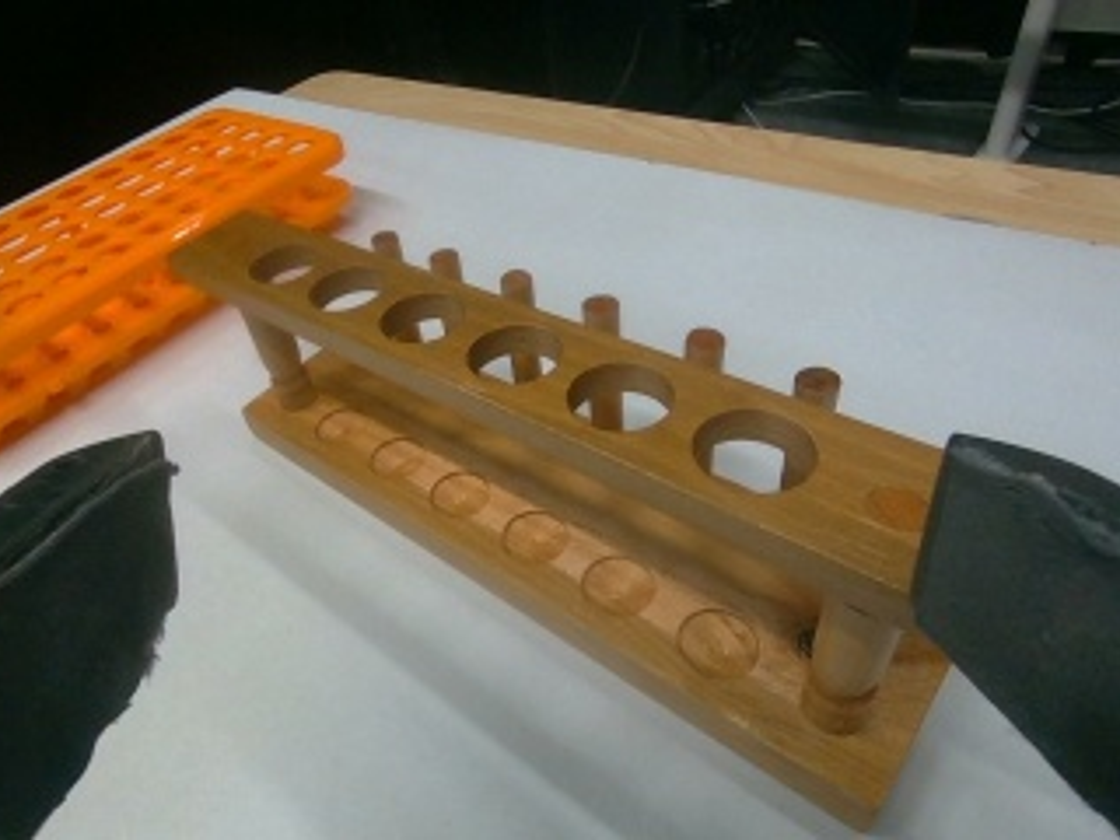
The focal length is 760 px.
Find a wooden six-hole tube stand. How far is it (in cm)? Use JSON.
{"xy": [523, 435], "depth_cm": 16.8}
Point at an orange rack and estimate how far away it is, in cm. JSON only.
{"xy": [47, 295], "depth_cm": 32.6}
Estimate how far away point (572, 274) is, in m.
0.35
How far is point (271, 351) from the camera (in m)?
0.27
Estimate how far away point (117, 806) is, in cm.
20.6
